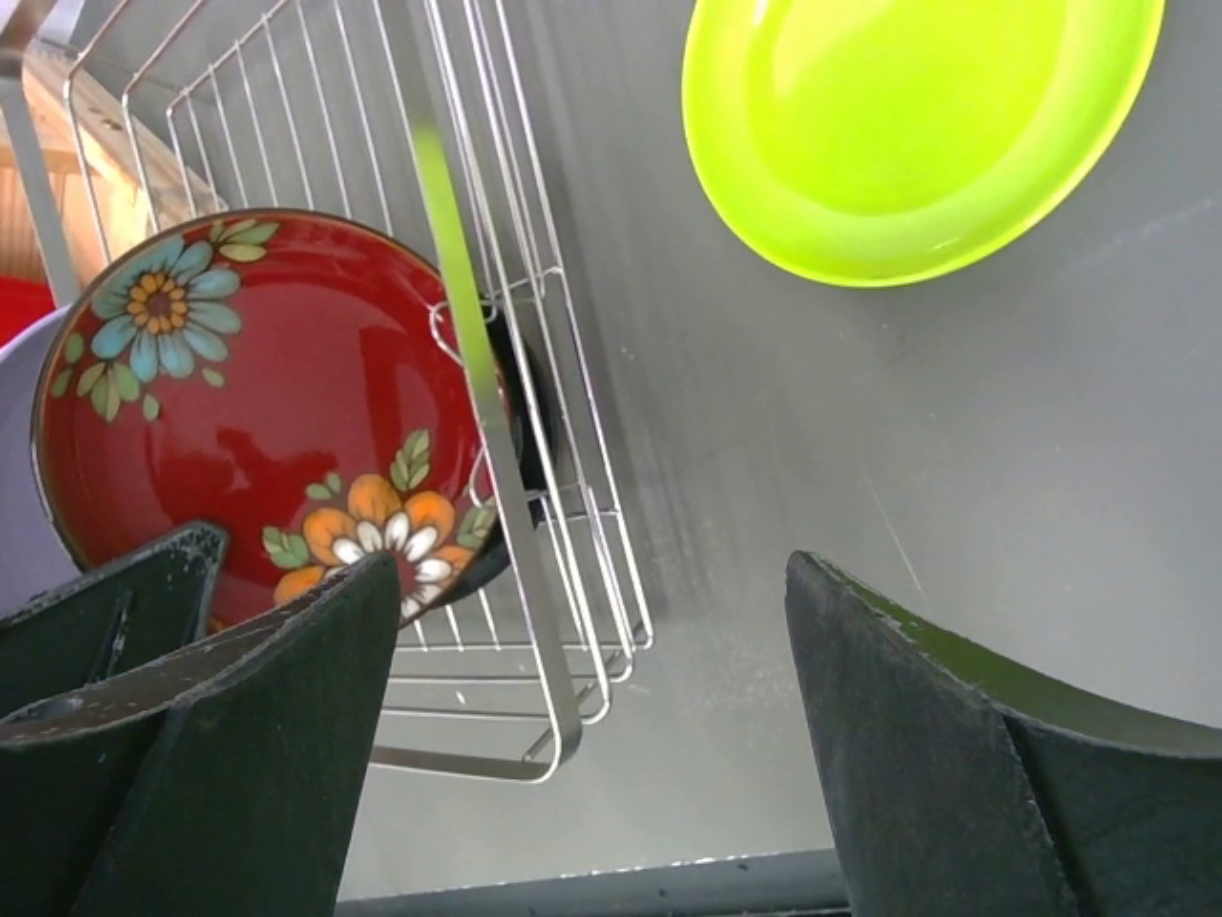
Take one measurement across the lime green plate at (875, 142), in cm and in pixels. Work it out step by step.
Physical size ≈ 13.9 cm
Opposite edges: (688, 143), (1108, 143)
Size in the image = 1108 - 688 = 420 px
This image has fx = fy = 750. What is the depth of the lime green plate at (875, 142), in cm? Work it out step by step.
Depth = focal length * physical size / size in the image = 750 * 13.9 / 420 = 24.8 cm
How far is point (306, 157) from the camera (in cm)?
44.6
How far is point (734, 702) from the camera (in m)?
0.346
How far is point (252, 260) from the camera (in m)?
0.256
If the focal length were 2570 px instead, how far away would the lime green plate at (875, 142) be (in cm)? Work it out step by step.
Depth = focal length * physical size / size in the image = 2570 * 13.9 / 420 = 85.1 cm
